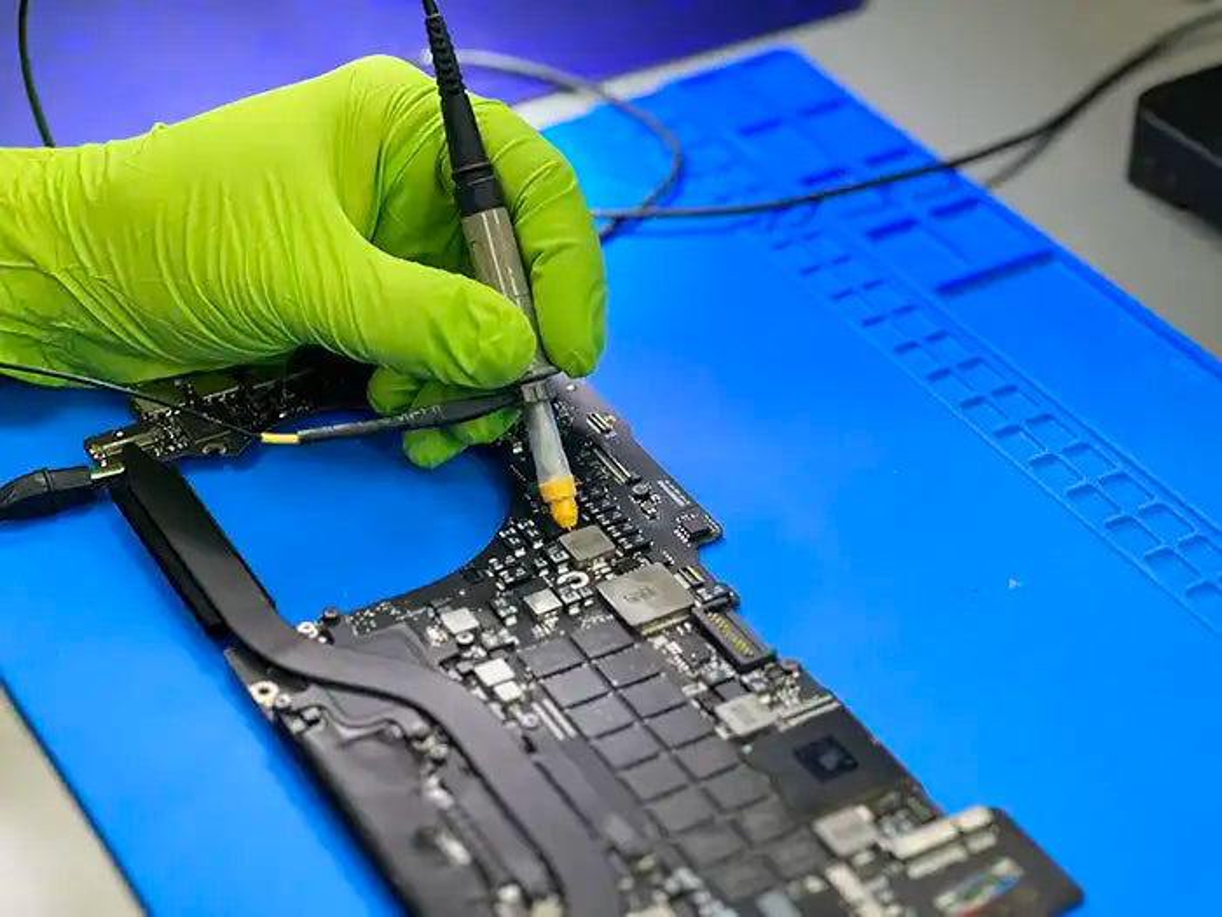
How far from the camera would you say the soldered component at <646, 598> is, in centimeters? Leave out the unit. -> 68.9
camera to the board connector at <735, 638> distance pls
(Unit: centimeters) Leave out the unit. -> 68.1
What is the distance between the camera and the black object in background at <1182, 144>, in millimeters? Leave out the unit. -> 829
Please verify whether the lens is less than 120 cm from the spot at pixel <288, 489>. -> yes
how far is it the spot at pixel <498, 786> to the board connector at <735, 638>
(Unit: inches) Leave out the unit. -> 3.0
